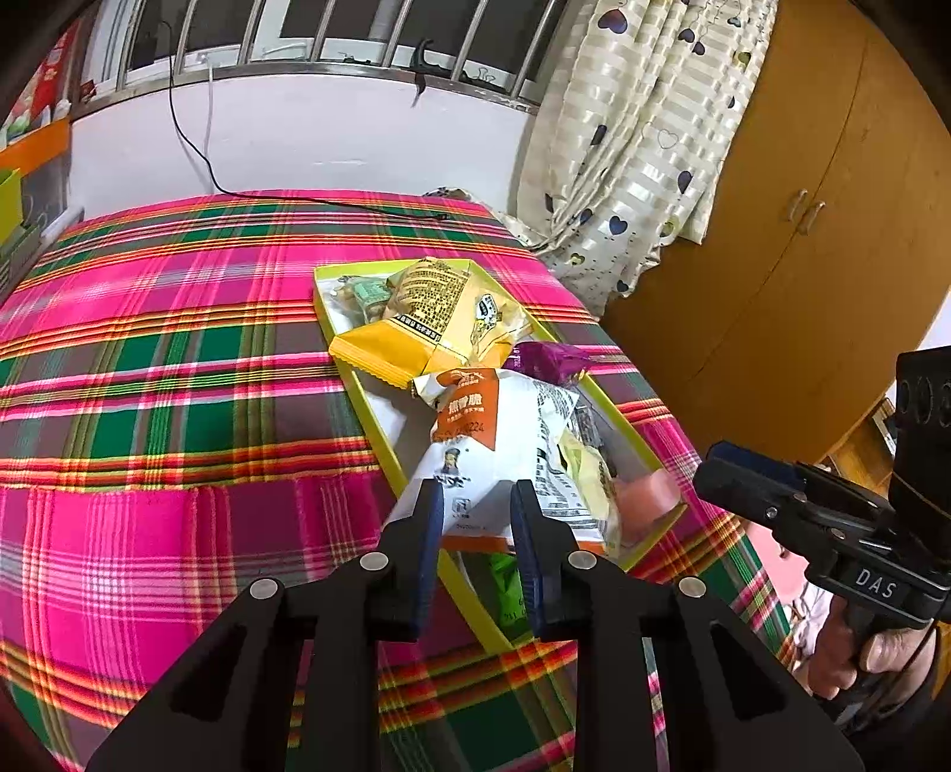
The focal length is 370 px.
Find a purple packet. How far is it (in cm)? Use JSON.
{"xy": [553, 363], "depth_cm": 21.8}
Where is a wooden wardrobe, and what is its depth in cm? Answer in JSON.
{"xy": [771, 333], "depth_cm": 65.7}
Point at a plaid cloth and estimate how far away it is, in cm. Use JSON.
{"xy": [173, 389], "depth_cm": 18.1}
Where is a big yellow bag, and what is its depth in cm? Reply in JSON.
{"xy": [440, 322], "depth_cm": 17.8}
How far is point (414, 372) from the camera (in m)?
0.18
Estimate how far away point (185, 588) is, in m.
0.12
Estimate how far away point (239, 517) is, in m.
0.15
